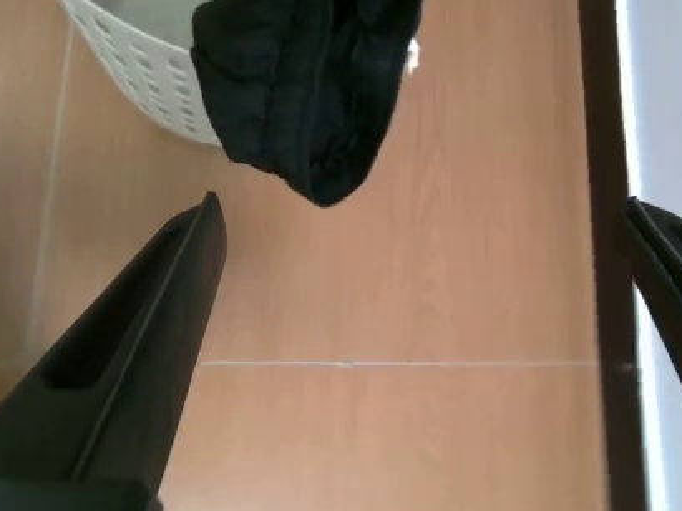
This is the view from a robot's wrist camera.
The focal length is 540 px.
How far away from the viewer does the spot at (584, 254) sit in mm?
Answer: Approx. 847 millimeters.
How far off is the spot at (551, 143) from the spot at (598, 262) in mm?
Answer: Approx. 209 millimeters.
Depth to the spot at (551, 143), please. Report lengths in mm.
Answer: Approx. 868 millimeters.
Could you estimate how far the spot at (297, 208) is from the camera in mm?
Answer: Approx. 769 millimeters.
camera to the spot at (598, 262) distance pls
Report lengths in mm.
Answer: Approx. 846 millimeters.
What's the distance from my viewpoint to the spot at (511, 276) in mm?
Answer: Approx. 814 millimeters.
Estimate depth: the spot at (574, 460). Report lengths in mm.
Answer: Approx. 778 millimeters.
